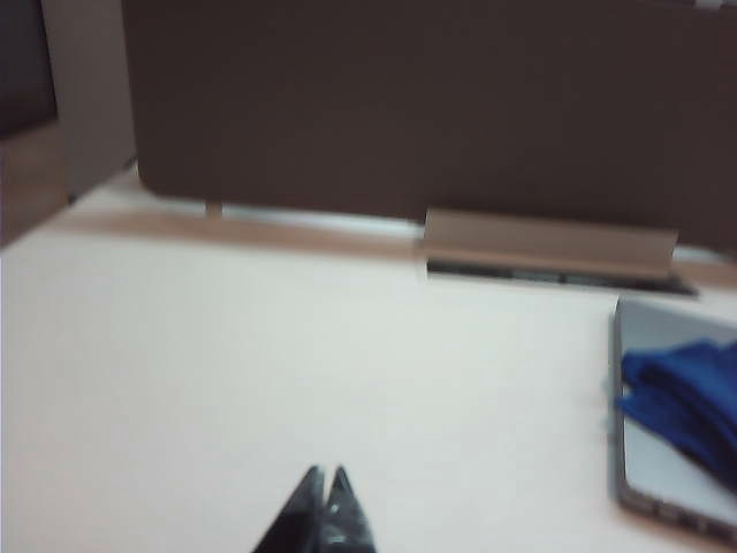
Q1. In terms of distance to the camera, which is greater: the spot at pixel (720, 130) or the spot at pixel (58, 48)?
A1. The spot at pixel (58, 48).

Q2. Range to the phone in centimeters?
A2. Not in this picture.

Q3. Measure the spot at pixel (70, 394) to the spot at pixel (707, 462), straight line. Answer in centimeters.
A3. 48.9 cm.

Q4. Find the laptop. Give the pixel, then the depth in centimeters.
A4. (668, 467), 38.2 cm

